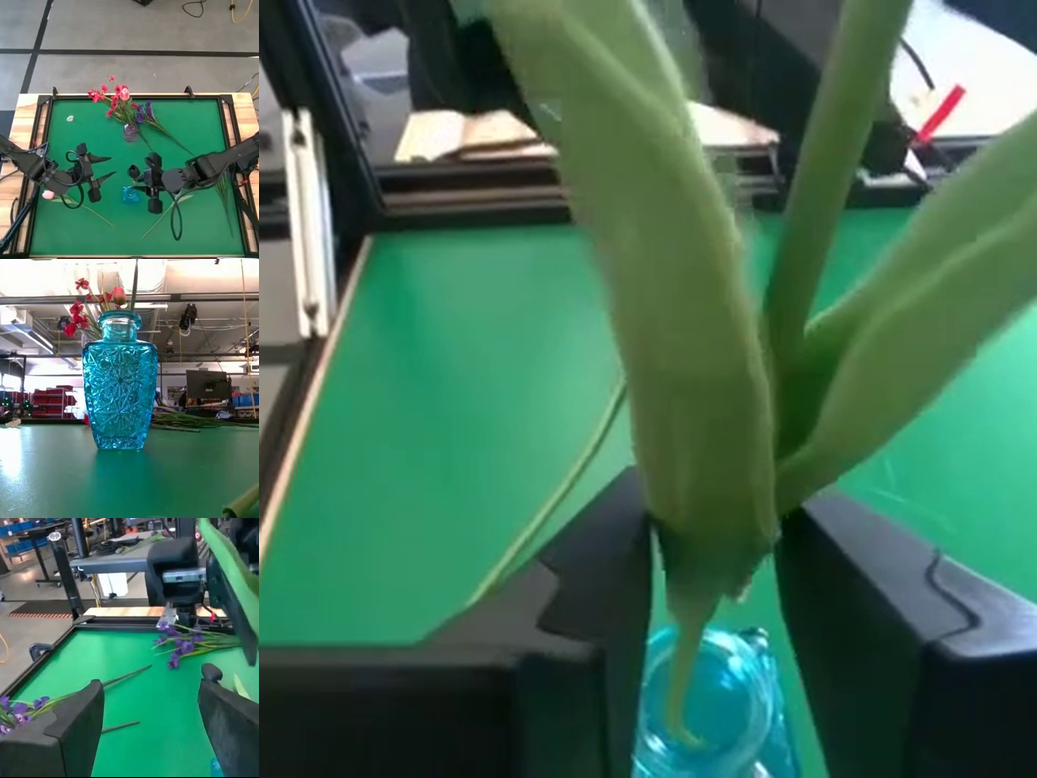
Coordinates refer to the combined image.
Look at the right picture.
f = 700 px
[request] What horizontal-and-vertical displacement aligns the gripper with the tulip stem @ (x=825, y=176)?
[reply] 7mm to the right, 50mm up.
